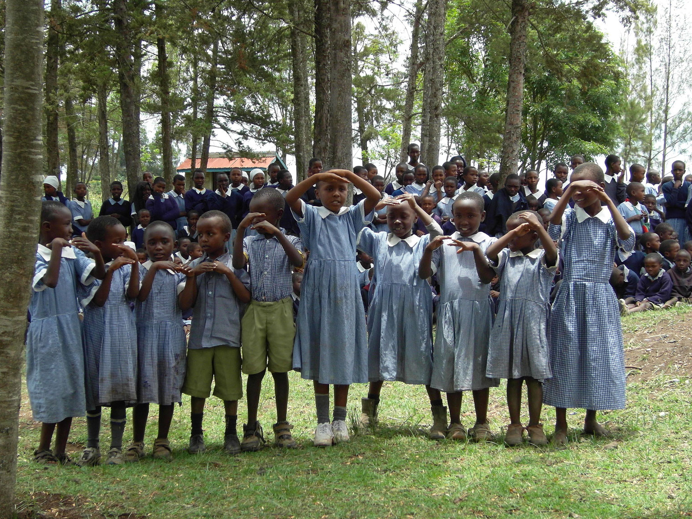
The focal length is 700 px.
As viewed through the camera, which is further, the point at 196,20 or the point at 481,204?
the point at 196,20

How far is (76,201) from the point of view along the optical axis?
525 inches

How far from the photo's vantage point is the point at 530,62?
1774 cm

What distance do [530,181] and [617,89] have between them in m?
18.3

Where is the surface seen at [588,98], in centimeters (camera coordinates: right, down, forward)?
(914, -606, 2669)

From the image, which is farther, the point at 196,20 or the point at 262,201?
the point at 196,20

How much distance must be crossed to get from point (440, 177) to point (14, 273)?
857 cm

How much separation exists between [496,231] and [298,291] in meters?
3.40

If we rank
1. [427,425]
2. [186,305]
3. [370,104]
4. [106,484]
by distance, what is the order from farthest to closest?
[370,104]
[427,425]
[186,305]
[106,484]

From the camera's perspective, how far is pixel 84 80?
1297cm

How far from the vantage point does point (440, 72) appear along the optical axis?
13.7 meters

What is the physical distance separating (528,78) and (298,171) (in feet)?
43.4

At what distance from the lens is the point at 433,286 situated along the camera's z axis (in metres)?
8.78

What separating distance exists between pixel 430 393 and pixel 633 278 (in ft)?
18.8

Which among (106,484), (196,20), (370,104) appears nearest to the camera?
(106,484)

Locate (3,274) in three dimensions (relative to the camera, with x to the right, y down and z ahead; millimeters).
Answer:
(-1626, 73, 3236)

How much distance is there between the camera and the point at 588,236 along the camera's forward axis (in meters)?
4.90

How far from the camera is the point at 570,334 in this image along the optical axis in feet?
15.9

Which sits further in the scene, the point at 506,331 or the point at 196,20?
the point at 196,20

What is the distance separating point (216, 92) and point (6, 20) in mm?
18811

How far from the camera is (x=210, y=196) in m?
12.2

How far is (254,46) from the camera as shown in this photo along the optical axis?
13.1 m

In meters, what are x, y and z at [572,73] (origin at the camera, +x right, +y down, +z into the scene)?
(4.35, -3.57, 13.59)
